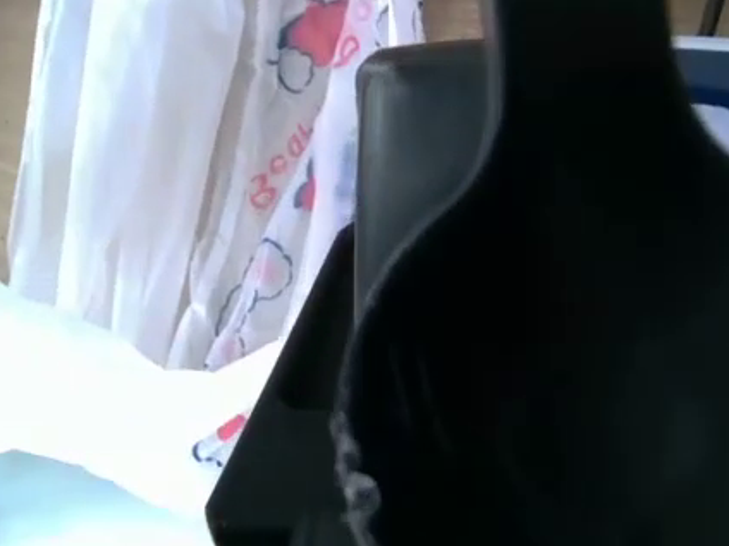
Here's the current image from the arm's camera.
Depth of point <6, 52> from the viewer?
1. 52.2 centimeters 2. 81.9 centimeters
1
distance from camera to point <64, 220>?
1. 54.7 centimeters 2. 30.7 centimeters
2
Compute the depth of point <205, 121> in camera coordinates.
1. 30.9 centimeters 2. 15.3 centimeters
1
How far into the scene is point <28, 395>, counting from the camera?
1. 44.7 centimeters 2. 28.9 centimeters
2
How far into the scene is point <707, 84>, counting from the camera?
1. 12.1 centimeters 2. 5.5 centimeters 3. 26.5 centimeters
1
Quick check: how far is point <205, 121> from point <64, 220>?
1. 9.0 centimeters 2. 16.7 centimeters
1
camera to point <207, 309> distance pls
1. 82.6 centimeters 2. 51.8 centimeters 3. 32.5 centimeters
3
